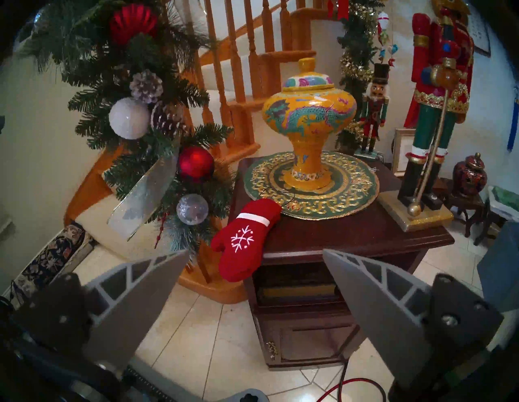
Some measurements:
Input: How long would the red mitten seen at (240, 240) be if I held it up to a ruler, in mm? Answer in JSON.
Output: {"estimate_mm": 120}
